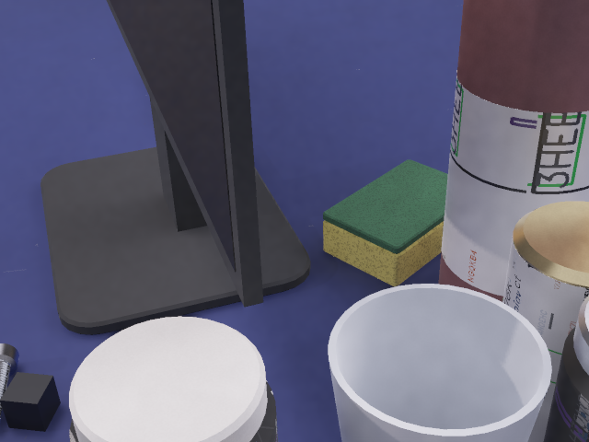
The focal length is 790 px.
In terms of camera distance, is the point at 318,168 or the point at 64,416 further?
the point at 318,168

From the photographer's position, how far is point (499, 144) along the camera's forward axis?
0.405 meters

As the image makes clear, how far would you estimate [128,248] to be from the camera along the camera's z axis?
554 millimetres

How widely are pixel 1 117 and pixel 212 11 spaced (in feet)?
1.872

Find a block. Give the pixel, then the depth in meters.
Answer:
(30, 401), 0.418 meters

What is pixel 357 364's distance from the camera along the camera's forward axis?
343mm

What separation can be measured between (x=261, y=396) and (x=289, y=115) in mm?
493

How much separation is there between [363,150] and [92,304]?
28.4 centimetres

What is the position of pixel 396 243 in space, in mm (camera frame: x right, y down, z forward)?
(65, 14, 509)

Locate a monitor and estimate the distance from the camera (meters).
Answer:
(153,226), 0.576 meters

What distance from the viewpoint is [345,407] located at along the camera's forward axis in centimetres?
30.0

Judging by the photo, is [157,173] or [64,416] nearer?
[64,416]

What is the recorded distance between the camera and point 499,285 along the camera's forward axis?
44.9 centimetres

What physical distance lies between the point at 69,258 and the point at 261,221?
138 mm

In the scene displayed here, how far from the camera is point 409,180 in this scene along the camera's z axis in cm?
57.3

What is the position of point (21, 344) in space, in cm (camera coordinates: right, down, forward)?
(-16.9, 7.7, 48.8)

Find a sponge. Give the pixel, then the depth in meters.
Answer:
(390, 223), 0.528 meters

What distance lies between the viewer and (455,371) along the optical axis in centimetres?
35.8

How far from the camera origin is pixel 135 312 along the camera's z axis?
19.49 inches
